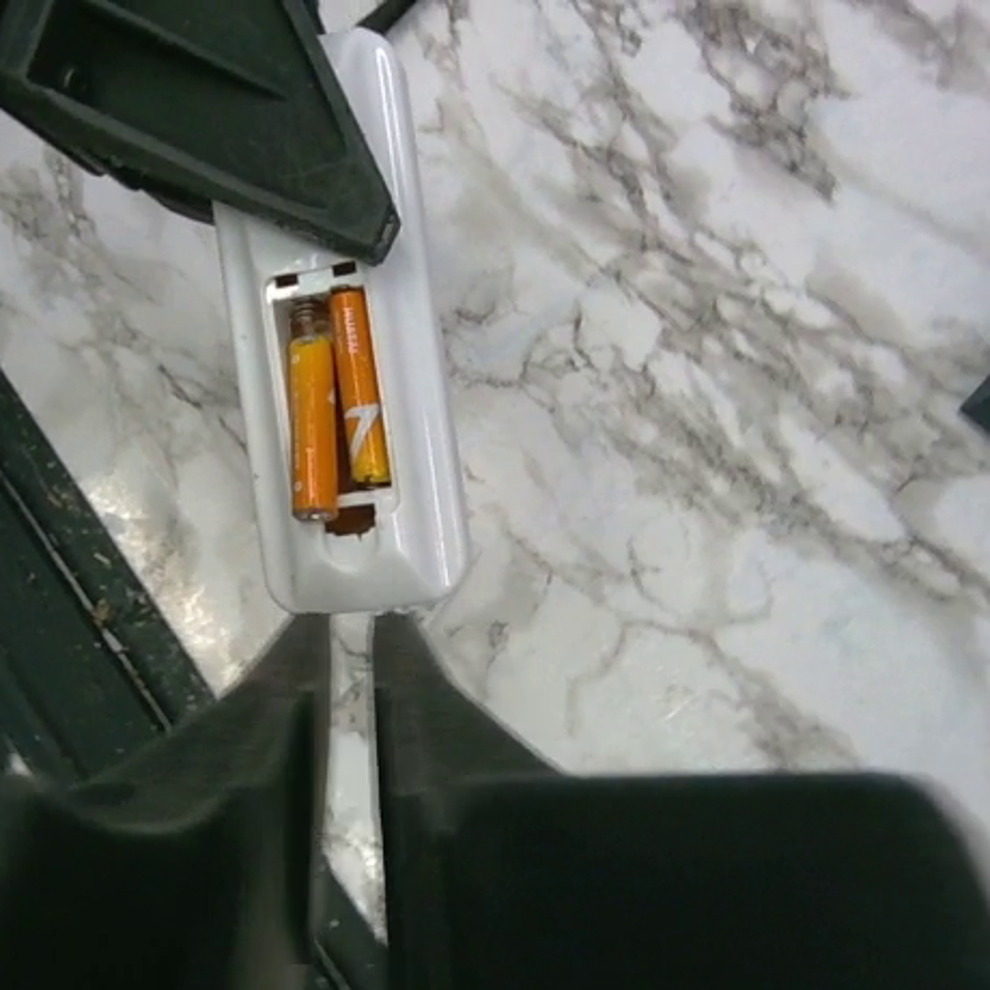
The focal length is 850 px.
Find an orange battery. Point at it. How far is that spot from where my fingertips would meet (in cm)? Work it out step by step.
Where the fingertips would meet: at (354, 633), depth ≈ 14.9 cm
Orange battery: at (356, 371), depth ≈ 18.6 cm
Forward = object depth − fingertip depth = 18.6 − 14.9 = 3.7 cm
Right of the fingertips ≈ -0.1 cm
Down from the fingertips ≈ -5.3 cm
Total distance = √(forward² + right² + down²) = √(3.7² + (-0.1)² + (-5.3)²) = 6.5 cm
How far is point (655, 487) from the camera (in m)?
0.391
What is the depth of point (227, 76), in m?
0.176
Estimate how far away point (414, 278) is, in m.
0.189
